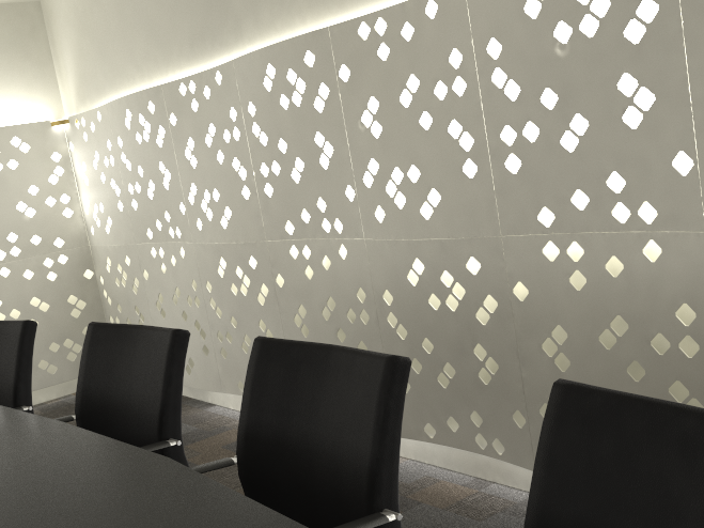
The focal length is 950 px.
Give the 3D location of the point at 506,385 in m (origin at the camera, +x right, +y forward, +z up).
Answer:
(0.42, 2.58, -0.33)

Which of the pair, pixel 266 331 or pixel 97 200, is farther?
pixel 97 200

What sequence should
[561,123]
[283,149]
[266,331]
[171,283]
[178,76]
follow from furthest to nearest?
1. [171,283]
2. [178,76]
3. [266,331]
4. [283,149]
5. [561,123]

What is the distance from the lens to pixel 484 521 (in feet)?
8.39

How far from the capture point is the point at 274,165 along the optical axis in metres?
3.42

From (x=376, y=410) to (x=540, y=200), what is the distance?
1.13 m

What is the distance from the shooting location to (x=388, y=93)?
272 centimetres

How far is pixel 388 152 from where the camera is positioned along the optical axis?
2.76 metres

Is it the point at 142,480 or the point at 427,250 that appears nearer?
the point at 142,480

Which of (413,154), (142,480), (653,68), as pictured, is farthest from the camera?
(413,154)

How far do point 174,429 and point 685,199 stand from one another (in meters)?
1.17

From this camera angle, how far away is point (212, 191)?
3.67m

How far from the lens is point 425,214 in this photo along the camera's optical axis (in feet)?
9.19

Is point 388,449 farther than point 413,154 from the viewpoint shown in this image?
No

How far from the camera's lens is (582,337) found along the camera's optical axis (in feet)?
7.64

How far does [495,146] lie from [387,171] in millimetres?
444

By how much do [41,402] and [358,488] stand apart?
386 centimetres

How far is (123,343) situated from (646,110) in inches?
49.4

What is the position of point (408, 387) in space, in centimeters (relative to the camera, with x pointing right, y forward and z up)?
(18, 306, -40)

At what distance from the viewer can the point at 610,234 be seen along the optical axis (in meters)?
2.21

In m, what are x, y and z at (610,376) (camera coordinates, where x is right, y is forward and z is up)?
(0.62, 2.27, -0.27)

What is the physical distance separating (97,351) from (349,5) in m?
1.33

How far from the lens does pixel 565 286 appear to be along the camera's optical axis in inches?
92.3
